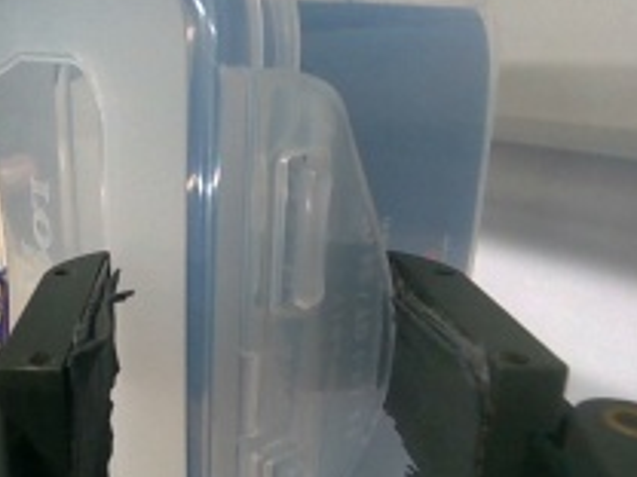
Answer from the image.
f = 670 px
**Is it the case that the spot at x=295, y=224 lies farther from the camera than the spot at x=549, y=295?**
no

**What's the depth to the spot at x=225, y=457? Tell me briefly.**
The estimated depth of the spot at x=225, y=457 from the camera is 8.3 cm.

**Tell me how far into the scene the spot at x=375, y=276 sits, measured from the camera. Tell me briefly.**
From the viewpoint of this photo, the spot at x=375, y=276 is 9.4 cm away.

